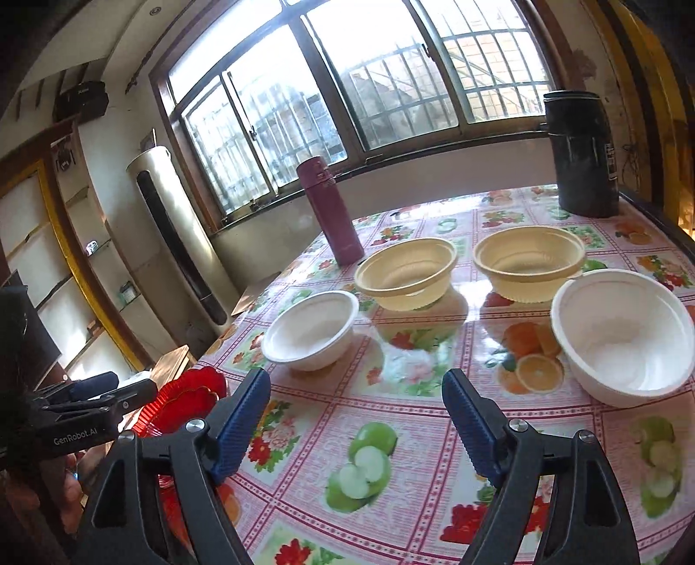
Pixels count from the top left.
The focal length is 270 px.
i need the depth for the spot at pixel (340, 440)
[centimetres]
Around 21 centimetres.
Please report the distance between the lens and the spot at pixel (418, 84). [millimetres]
Looks like 1076 millimetres.
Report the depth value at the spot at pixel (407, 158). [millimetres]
I'd say 1144 millimetres.
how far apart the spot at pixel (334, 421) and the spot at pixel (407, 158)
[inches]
The distance is about 49 inches.
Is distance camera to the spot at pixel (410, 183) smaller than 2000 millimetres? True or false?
True
